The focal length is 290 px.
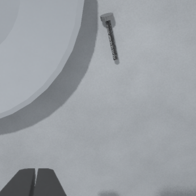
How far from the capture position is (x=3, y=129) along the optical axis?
0.632ft

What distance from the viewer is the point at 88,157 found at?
210mm

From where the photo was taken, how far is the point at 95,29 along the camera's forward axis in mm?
168

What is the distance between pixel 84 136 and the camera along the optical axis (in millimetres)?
201

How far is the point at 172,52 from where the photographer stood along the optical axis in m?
0.179

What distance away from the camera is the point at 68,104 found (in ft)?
0.618

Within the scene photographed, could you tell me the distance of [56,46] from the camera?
150 millimetres

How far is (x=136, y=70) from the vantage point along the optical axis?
18.2 centimetres

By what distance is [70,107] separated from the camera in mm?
190
